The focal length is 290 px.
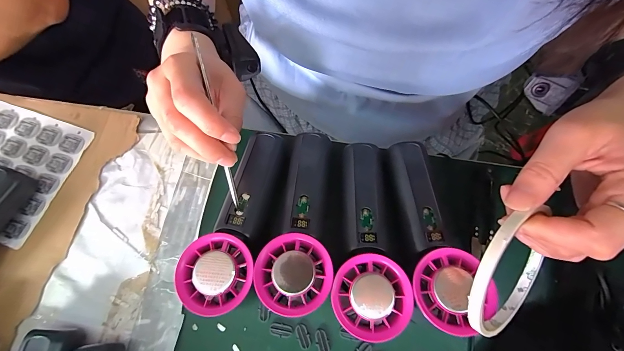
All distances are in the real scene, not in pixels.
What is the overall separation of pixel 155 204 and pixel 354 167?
0.20 m

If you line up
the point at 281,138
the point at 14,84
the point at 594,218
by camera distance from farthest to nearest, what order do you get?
1. the point at 14,84
2. the point at 281,138
3. the point at 594,218

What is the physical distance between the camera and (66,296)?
0.26 metres

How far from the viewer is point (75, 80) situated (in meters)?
0.44

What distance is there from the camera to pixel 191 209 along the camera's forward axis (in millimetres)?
281

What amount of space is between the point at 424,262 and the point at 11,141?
0.42 meters

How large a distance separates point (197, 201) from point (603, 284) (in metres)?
0.35

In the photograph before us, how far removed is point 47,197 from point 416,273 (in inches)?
13.68

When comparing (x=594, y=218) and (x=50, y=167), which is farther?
(x=50, y=167)

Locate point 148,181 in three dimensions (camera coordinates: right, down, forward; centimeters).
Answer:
(-16.4, 0.6, 29.0)

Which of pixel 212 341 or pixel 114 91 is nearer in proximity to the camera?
pixel 212 341

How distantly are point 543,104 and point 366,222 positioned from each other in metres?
0.16

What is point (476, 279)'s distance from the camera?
0.510 feet

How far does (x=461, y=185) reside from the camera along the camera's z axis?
282 mm

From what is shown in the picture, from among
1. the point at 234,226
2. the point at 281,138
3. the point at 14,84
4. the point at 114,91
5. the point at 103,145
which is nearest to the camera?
the point at 234,226

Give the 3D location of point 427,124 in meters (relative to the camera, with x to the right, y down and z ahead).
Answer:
(0.140, -0.062, 0.350)

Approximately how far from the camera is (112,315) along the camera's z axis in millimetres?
252

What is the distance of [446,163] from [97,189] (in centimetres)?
35.0

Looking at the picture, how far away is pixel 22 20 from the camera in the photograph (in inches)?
12.19

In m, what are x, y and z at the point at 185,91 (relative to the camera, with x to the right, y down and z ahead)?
(-0.078, -0.052, 0.179)

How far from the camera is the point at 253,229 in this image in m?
0.24

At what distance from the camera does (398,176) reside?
0.26 m

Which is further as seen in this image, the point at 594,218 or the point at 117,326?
the point at 117,326
